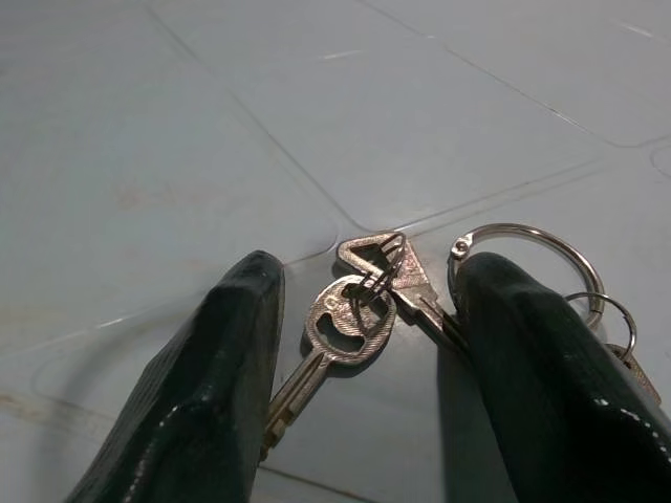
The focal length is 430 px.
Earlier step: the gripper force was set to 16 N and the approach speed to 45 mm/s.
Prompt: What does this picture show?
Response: Two dark gripper fingers are positioned around some metal keys and rings on a pale, glossy surface.

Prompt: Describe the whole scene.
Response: Two dark gripper fingers reach in from the bottom of the view over a shiny, pale grey surface marked with thin lines. Metal keys on a small ring lie between them, and a larger metal ring with a smaller ring attached is by the right finger.

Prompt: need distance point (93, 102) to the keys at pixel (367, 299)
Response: Somewhere around 152 mm.

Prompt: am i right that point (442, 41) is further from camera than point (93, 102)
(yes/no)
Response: Yes

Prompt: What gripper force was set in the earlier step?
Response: The gripper force was set to 16 N.

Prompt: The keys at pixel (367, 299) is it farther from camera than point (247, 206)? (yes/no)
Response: No

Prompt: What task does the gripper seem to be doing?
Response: Picking up keys

